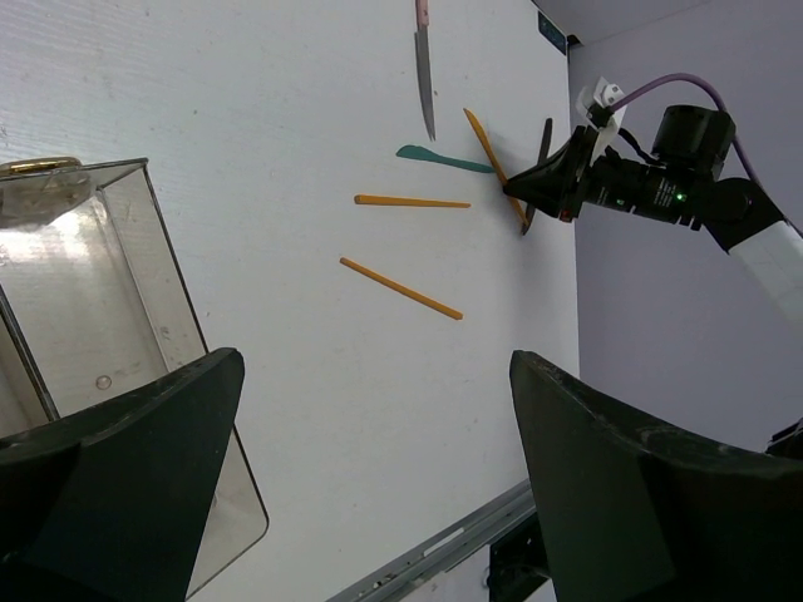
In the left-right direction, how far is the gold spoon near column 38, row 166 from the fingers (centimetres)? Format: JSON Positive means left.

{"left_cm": 15.5}

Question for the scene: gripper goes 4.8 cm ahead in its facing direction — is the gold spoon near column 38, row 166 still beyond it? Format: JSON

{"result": true}

